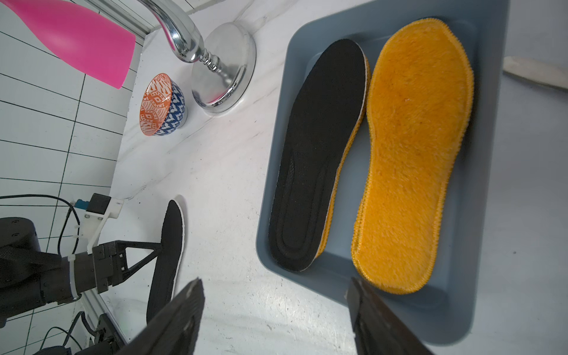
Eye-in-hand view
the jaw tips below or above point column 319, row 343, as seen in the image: Above
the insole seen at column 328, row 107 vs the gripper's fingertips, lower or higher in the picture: Higher
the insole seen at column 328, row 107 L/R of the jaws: Right
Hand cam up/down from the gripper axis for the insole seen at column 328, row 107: Up
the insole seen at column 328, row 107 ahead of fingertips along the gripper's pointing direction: 16.8cm
